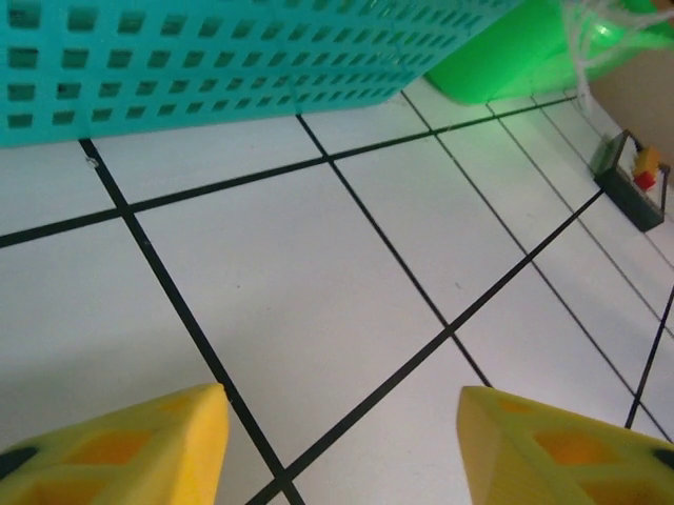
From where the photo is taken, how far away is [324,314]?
159 millimetres

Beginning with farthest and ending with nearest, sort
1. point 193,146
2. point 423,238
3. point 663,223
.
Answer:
point 663,223 > point 423,238 > point 193,146

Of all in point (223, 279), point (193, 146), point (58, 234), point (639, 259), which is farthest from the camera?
point (639, 259)

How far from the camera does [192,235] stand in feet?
0.484

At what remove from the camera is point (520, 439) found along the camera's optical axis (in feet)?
0.222

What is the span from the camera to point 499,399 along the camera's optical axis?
8.2 cm

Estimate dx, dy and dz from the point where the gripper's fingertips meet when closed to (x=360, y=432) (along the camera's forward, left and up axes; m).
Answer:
(0.049, -0.007, -0.027)

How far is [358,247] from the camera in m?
0.186

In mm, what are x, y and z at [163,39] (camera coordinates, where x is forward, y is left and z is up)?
(108, 45, 56)

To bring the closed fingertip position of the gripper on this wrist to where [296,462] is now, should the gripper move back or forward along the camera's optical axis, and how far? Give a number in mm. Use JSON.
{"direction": "forward", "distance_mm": 34}

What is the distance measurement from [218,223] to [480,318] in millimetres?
133

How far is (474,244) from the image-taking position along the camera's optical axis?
233mm

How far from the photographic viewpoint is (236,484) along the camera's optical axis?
4.58 inches

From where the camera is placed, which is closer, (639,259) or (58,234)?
(58,234)

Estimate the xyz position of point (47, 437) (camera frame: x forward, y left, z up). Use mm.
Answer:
(68, 48, -30)

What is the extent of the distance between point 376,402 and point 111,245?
0.345 ft

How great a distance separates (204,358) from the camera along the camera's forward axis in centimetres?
12.9

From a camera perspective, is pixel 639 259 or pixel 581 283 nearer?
pixel 581 283

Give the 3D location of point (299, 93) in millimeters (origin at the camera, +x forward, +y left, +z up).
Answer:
(179, 15, 70)

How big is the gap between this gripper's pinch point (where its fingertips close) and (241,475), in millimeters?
47

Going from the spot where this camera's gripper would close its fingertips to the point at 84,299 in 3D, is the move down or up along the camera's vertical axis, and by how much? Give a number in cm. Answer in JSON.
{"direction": "up", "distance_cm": 2.1}

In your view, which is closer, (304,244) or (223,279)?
(223,279)

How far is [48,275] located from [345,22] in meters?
0.122

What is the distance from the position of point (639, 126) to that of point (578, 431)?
2.101 ft

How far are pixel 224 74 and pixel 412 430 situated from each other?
0.142m

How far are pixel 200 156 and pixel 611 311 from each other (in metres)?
0.273

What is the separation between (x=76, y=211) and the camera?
0.131m
